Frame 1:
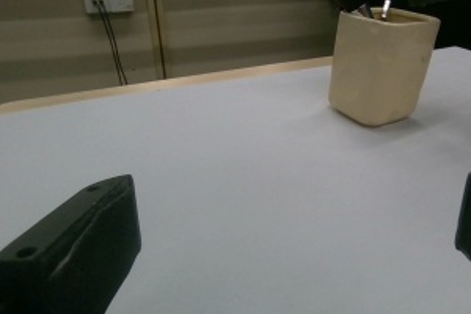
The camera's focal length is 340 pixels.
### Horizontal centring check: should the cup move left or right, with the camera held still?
left

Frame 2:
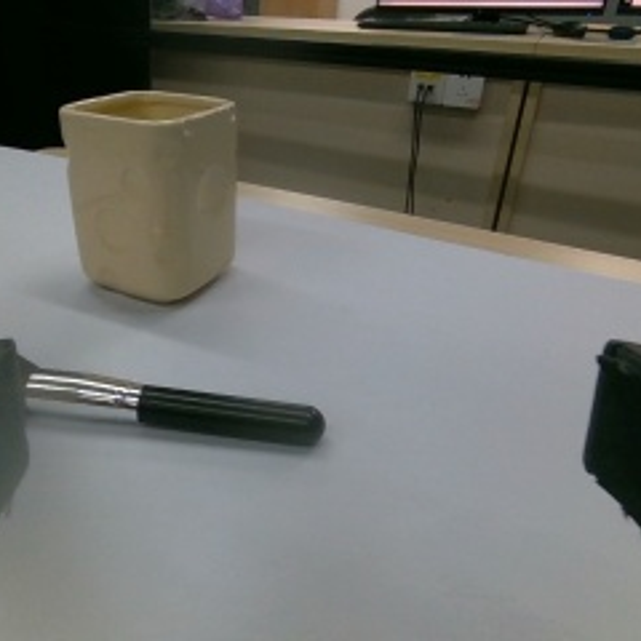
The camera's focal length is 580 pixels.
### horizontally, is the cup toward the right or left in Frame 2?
left

